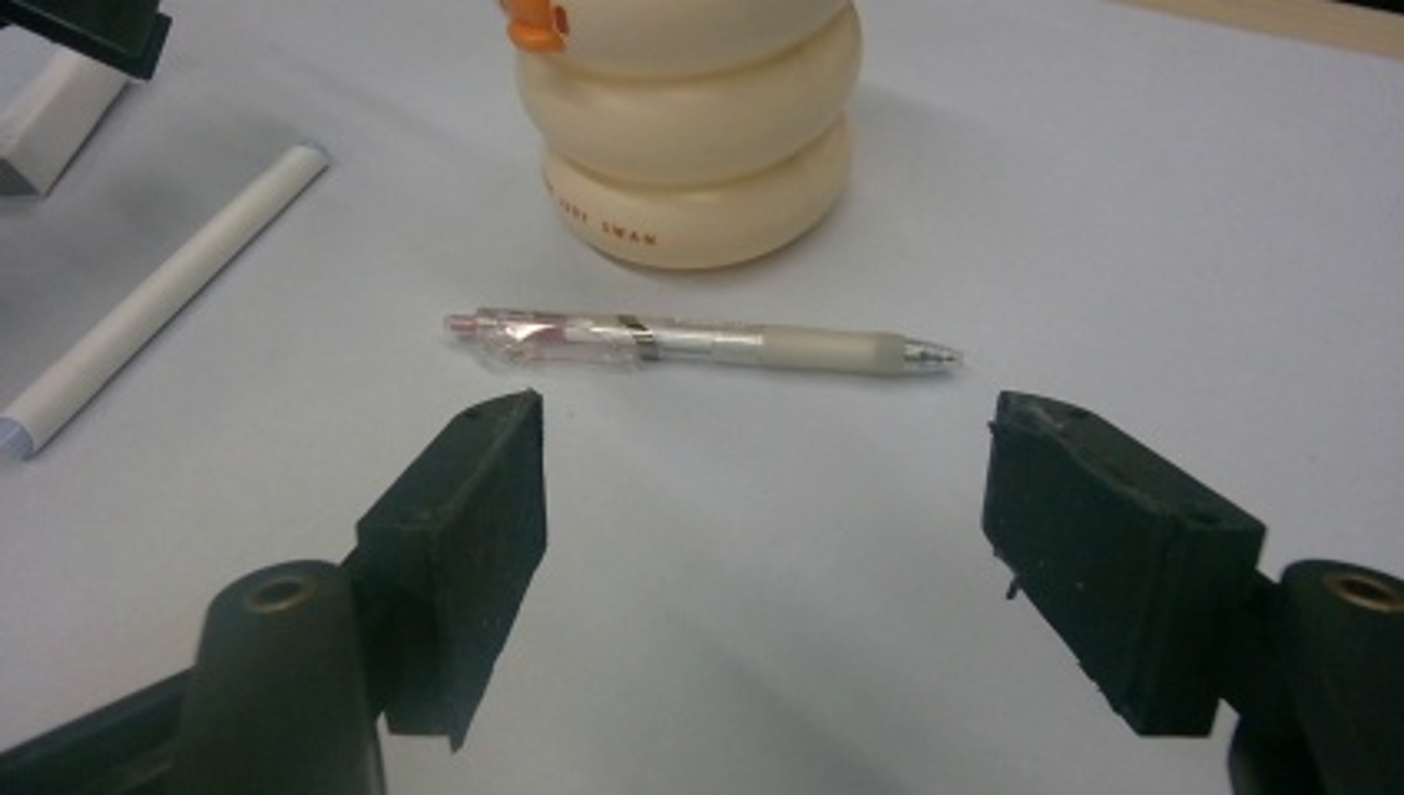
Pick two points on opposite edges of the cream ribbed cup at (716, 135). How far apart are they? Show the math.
Physical span ~ 9.1 cm
Endpoints: (541, 135), (849, 135)
Span in pixels = 849 - 541 = 308 px
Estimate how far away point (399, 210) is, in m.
0.259
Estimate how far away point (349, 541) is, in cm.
17.9
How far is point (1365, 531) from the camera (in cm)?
15.8
